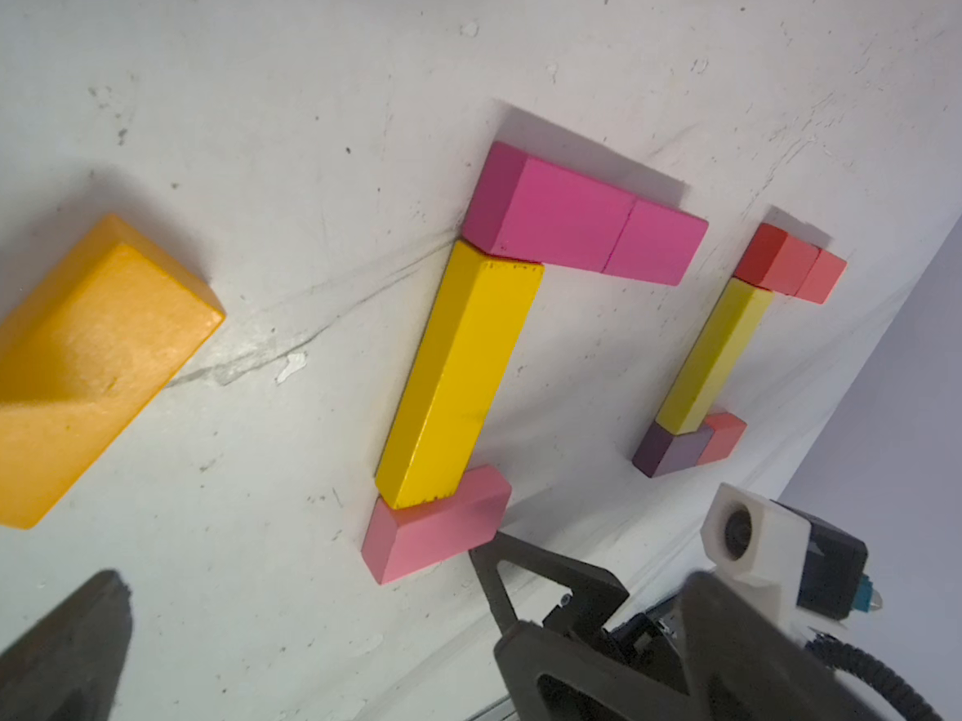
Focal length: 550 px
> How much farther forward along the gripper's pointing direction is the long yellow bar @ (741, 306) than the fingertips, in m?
Roughly 0.194 metres.
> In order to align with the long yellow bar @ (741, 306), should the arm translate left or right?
My answer: right.
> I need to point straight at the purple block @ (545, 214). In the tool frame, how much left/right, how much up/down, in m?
The alignment correction needed for the purple block @ (545, 214) in gripper coordinates is 0.040 metres to the right and 0.033 metres up.
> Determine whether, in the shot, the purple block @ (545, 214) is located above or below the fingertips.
In the shot, the purple block @ (545, 214) is above the fingertips.
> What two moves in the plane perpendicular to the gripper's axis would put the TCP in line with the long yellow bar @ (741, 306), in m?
To line the gripper up with the long yellow bar @ (741, 306) in its own frame, it should move 0.175 metres to the right and 0.050 metres down.
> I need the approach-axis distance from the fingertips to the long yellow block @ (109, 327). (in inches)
1.2 inches.
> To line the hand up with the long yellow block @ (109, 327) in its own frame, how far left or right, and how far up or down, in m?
Aligning the claw with the long yellow block @ (109, 327) in the gripper's frame takes 0.059 metres to the left and 0.034 metres up.
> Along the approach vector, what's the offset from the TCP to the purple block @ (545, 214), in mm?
93 millimetres more.
